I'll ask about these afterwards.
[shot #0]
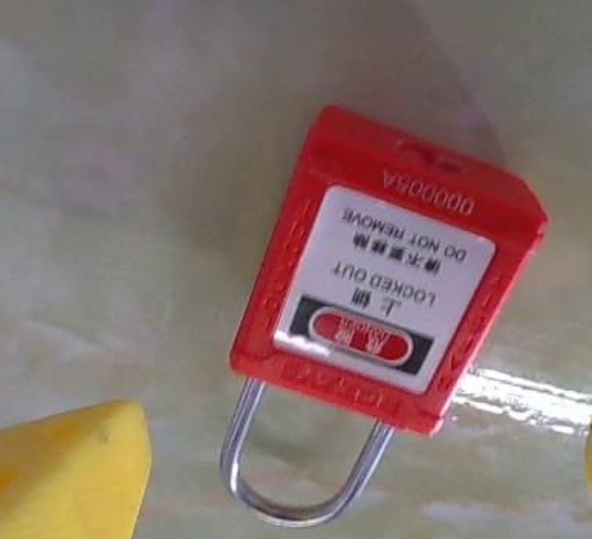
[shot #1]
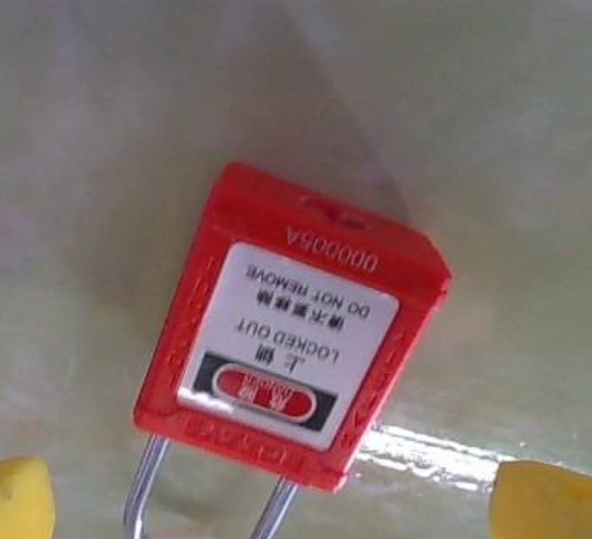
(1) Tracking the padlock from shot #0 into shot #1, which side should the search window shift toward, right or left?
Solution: Left
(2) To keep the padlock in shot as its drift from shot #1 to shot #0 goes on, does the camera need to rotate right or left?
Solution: Right
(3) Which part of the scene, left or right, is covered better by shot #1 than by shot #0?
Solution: Right
